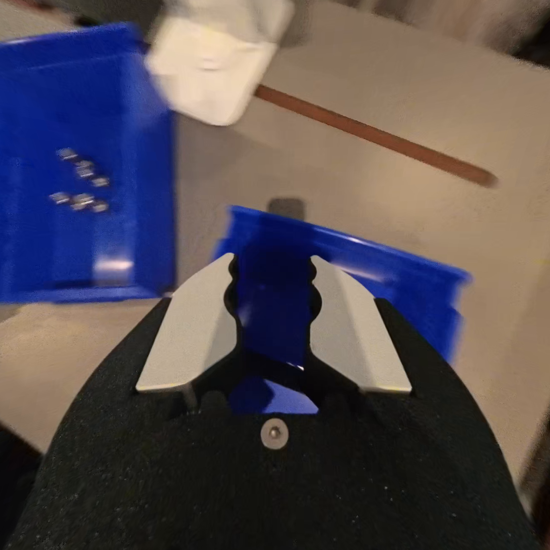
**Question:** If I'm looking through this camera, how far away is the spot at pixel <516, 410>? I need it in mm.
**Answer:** Roughly 263 millimetres.

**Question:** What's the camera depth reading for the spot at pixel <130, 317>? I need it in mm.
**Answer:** Roughly 321 millimetres.

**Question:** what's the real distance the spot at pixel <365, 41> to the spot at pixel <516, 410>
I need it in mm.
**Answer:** Roughly 511 millimetres.

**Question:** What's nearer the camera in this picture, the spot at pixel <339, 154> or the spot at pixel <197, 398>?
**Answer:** The spot at pixel <197, 398>.

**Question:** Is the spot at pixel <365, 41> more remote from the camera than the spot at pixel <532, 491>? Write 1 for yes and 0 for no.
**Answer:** 1

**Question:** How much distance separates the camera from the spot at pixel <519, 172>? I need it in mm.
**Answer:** Roughly 290 millimetres.

